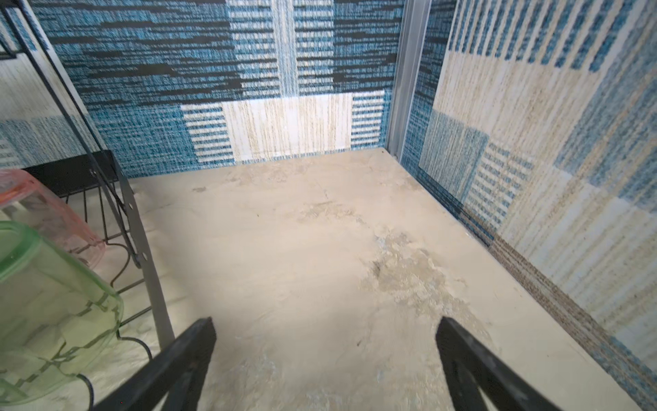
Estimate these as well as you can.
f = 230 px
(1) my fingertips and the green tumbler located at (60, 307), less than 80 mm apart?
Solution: No.
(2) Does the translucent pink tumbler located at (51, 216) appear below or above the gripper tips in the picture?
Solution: The translucent pink tumbler located at (51, 216) appears above the gripper tips in the picture.
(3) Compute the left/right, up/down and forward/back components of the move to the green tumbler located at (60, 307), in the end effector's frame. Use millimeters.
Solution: It's 180 mm left, 40 mm down and 46 mm forward in the gripper's frame.
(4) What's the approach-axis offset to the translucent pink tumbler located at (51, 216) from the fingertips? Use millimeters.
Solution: Around 117 mm forward.
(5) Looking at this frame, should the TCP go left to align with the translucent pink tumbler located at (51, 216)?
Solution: Yes.
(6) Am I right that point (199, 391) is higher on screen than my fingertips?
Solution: No.
